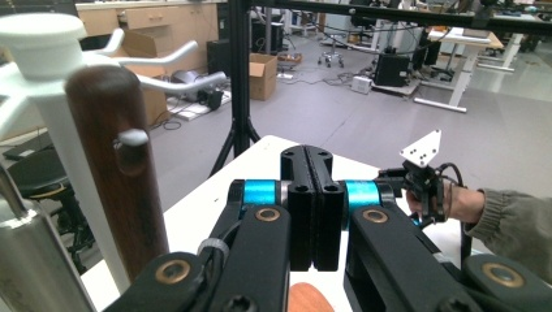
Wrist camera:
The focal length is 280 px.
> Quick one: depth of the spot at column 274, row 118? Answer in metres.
2.52
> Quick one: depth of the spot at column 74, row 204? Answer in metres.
1.16
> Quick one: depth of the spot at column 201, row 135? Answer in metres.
2.21
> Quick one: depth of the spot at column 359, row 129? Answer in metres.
2.44
